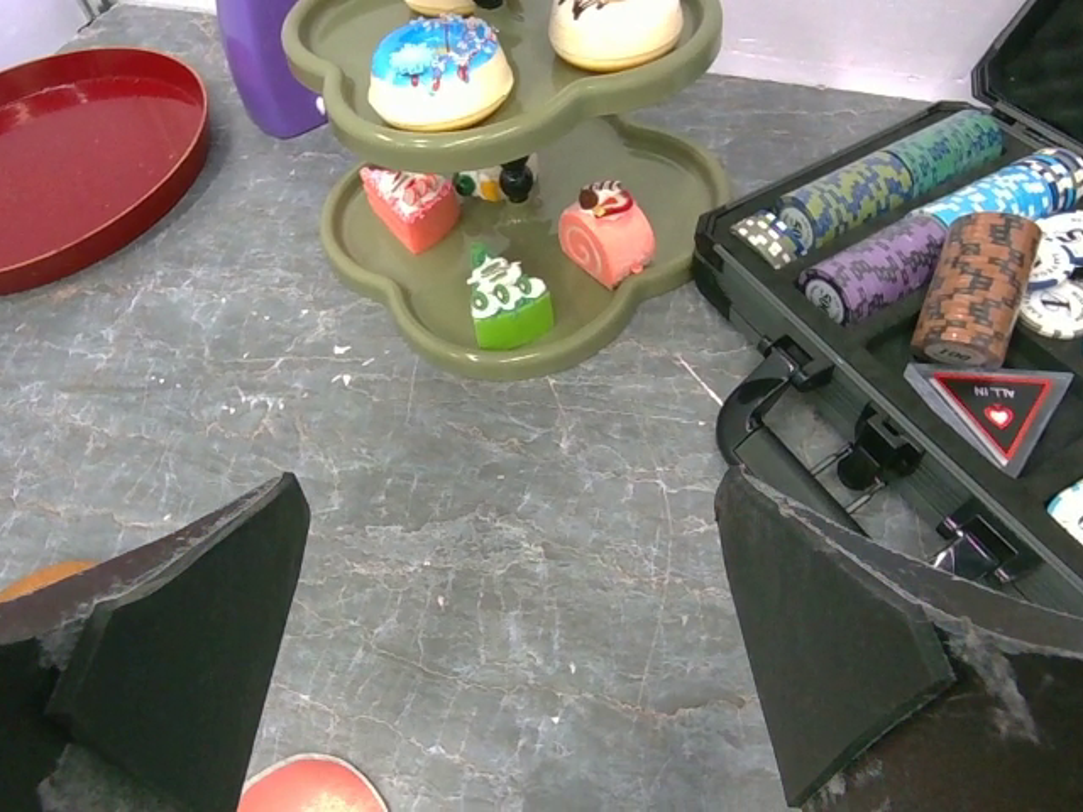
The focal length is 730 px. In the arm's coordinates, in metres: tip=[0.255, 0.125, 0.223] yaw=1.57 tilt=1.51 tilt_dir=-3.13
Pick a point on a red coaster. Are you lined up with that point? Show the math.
Red coaster: pixel (313, 779)
Going straight down, the gripper lands at: (568, 726)
Offset right in the image ≈ -0.114 m
Offset up in the image ≈ -0.020 m
Image right, in the arm's axes = (cos(yaw), sin(yaw)) = (cos(1.57), sin(1.57)) = (0.001, 1.000)
Image up, in the arm's axes = (-sin(yaw), cos(yaw)) = (-1.000, 0.001)
Move = offset right * image right + offset up * image up = -0.114 * (0.001, 1.000) + (-0.020) * (-1.000, 0.001) = (0.020, -0.114) m
Goal = tip + move = (0.255, 0.125) + (0.020, -0.114) = (0.275, 0.011) m
Length of the move = sqrt(0.020^2 + (-0.114)^2) = 0.116 m
Lined up (within 0.02 m)? 0.116 >= 0.02, so no
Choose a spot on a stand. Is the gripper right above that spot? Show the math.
Stand: pixel (559, 122)
Going straight down, the gripper lands at: (568, 726)
Offset right in the image ≈ 0.012 m
Offset up in the image ≈ 0.232 m
Image right, in the arm's axes = (cos(yaw), sin(yaw)) = (cos(1.57), sin(1.57)) = (0.001, 1.000)
Image up, in the arm's axes = (-sin(yaw), cos(yaw)) = (-1.000, 0.001)
Move = offset right * image right + offset up * image up = 0.012 * (0.001, 1.000) + 0.232 * (-1.000, 0.001) = (-0.232, 0.012) m
Goal = tip + move = (0.255, 0.125) + (-0.232, 0.012) = (0.023, 0.137) m
Length of the move = sqrt((-0.232)^2 + 0.012^2) = 0.232 m
Lined up (within 0.02 m)? 0.232 >= 0.02, so no
